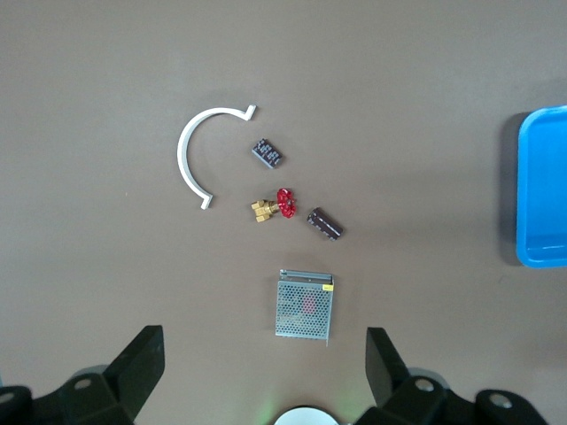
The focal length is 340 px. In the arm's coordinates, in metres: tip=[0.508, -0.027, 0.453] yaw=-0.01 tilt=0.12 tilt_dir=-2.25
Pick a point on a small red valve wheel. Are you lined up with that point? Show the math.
Small red valve wheel: at (286, 203)
Going straight down, the gripper lands at: (299, 204)
Offset right in the image ≈ -0.020 m
Offset up in the image ≈ 0.008 m
Image right, in the arm's axes = (cos(yaw), sin(yaw)) = (cos(-0.01), sin(-0.01)) = (1.000, -0.010)
Image up, in the arm's axes = (-sin(yaw), cos(yaw)) = (0.010, 1.000)
Move = offset right · image right + offset up · image up = -0.020 · (1.000, -0.010) + 0.008 · (0.010, 1.000) = (-0.020, 0.008) m
Goal = tip + move = (0.508, -0.027) + (-0.020, 0.008) = (0.488, -0.019) m
Length of the move = √((-0.020)² + 0.008²) = 0.022 m
Lined up (within 0.02 m)? 0.022 ≥ 0.02, so no
